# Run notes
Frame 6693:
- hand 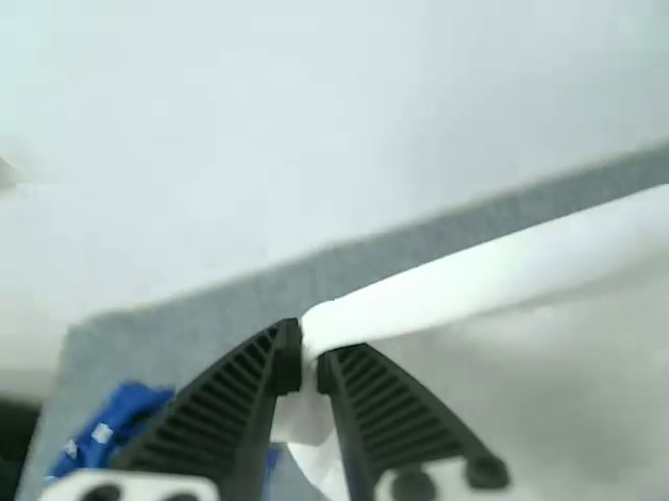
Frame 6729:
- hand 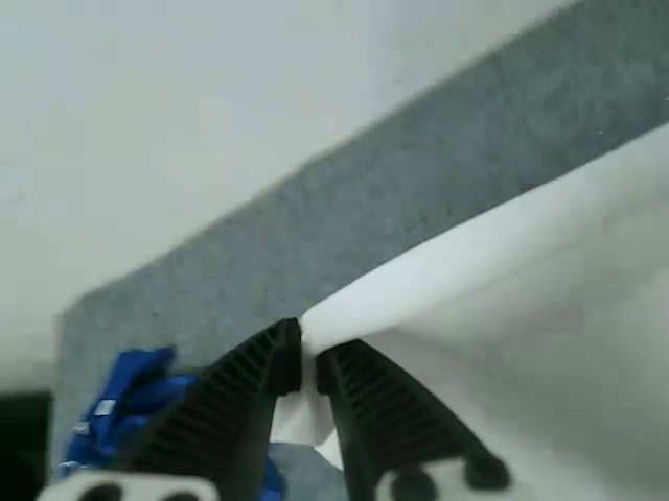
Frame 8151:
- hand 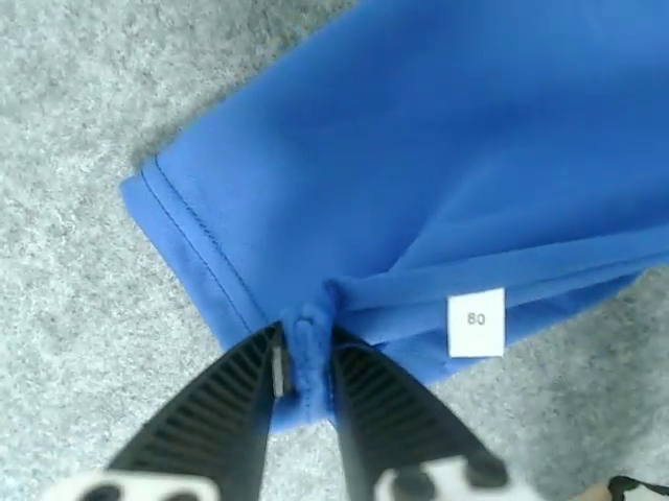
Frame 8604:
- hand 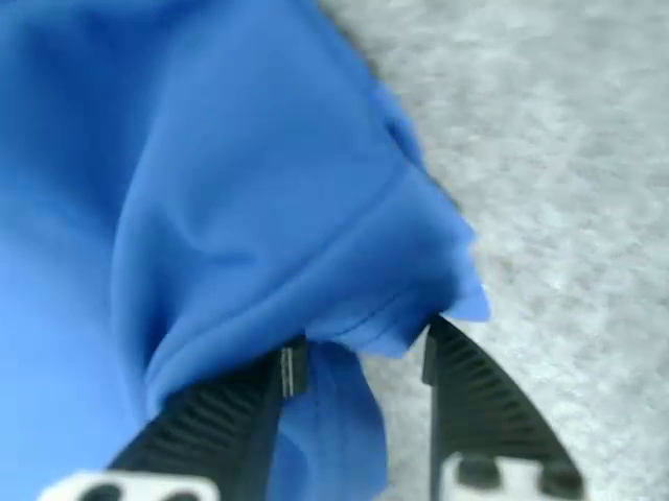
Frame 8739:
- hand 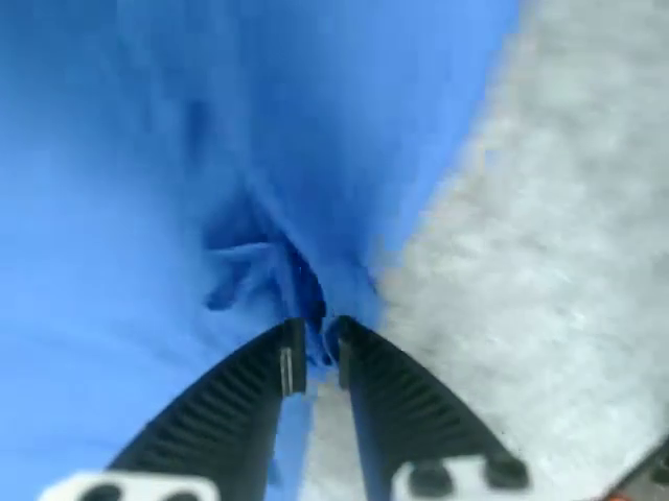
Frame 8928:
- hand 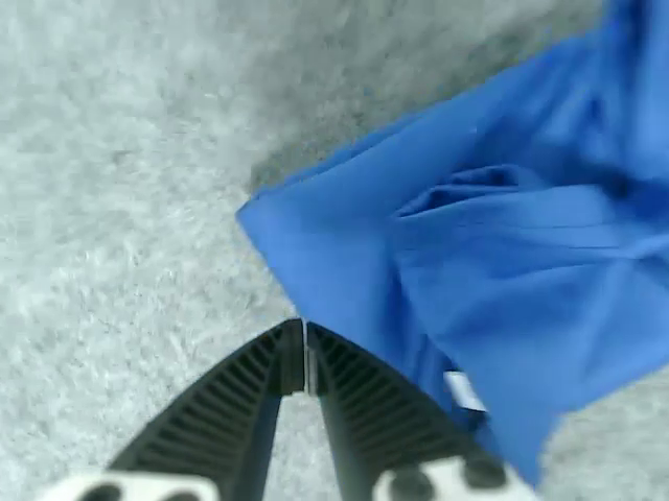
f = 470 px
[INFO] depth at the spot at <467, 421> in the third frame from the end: 3.5 inches
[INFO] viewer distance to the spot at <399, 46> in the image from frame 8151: 6.1 inches
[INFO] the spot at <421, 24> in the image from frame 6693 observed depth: 13.1 inches
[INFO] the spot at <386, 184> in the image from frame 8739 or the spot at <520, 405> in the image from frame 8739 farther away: the spot at <520, 405> in the image from frame 8739
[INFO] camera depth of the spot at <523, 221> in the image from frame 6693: 18.4 inches
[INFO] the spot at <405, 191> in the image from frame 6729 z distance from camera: 15.1 inches
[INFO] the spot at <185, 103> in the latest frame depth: 5.4 inches
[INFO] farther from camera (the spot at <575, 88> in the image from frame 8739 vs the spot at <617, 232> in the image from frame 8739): the spot at <617, 232> in the image from frame 8739
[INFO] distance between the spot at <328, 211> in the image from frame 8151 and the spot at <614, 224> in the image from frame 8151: 3.8 inches
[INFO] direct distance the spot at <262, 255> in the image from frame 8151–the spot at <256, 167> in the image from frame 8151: 1.2 inches
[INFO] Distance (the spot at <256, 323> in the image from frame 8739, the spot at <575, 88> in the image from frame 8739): 4.0 inches
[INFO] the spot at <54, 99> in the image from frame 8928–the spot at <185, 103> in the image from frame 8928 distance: 1.5 inches
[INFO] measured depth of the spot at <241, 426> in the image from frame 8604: 3.7 inches
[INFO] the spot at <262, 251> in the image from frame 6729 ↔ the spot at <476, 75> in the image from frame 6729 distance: 9.2 inches
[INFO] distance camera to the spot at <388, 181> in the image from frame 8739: 4.6 inches
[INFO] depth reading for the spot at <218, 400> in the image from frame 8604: 3.9 inches
